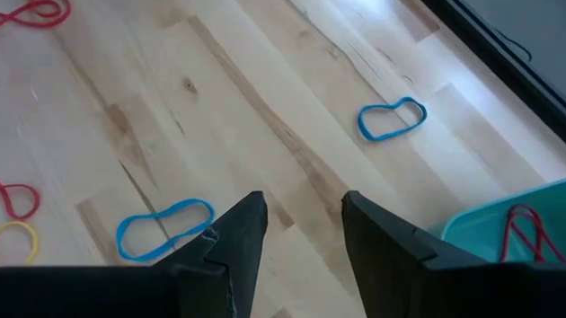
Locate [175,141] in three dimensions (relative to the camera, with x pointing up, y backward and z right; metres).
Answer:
(0.015, -0.247, -0.091)

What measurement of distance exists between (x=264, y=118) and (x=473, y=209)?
175mm

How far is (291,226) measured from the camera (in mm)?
237

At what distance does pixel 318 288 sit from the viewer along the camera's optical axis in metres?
0.225

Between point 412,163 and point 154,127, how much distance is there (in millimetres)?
231

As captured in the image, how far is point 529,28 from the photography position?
0.349 m

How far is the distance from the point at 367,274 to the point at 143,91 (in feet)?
0.810

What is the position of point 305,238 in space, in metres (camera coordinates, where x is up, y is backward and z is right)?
(-0.064, -0.235, 0.018)

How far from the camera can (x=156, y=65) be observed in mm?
267

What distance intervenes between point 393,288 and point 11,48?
0.350m

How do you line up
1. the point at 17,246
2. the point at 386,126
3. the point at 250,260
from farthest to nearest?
the point at 386,126 → the point at 17,246 → the point at 250,260

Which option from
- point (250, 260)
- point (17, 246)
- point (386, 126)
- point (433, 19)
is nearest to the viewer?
point (250, 260)

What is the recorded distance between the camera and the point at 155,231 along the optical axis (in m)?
0.223

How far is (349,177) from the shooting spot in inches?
10.08

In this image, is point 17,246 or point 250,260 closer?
point 250,260

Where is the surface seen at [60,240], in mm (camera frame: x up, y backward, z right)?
(-60, -213, -164)

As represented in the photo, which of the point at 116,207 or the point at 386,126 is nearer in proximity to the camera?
the point at 116,207

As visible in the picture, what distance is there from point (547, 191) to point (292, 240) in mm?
198

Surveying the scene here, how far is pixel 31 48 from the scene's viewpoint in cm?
25.7

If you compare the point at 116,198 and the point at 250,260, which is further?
the point at 116,198

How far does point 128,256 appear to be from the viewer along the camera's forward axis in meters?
0.215

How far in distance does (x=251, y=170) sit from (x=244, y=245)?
179 millimetres

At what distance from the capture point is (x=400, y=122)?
0.917 ft
